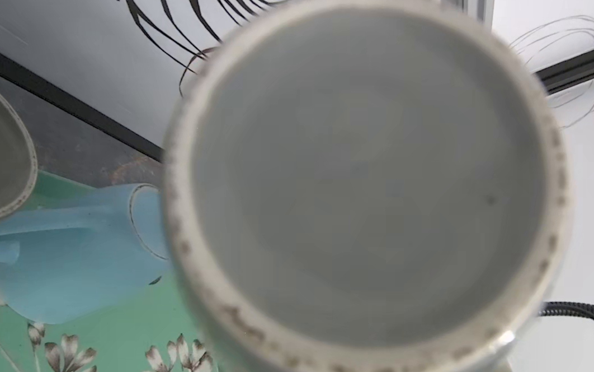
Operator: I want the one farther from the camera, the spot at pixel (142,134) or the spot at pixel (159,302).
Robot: The spot at pixel (142,134)
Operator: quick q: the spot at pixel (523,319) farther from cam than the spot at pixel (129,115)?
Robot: No
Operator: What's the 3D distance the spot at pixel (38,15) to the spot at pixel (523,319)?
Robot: 44.1 centimetres
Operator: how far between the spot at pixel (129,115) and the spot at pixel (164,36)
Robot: 11.9 centimetres
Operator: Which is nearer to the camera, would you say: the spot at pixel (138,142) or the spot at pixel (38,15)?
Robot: The spot at pixel (38,15)
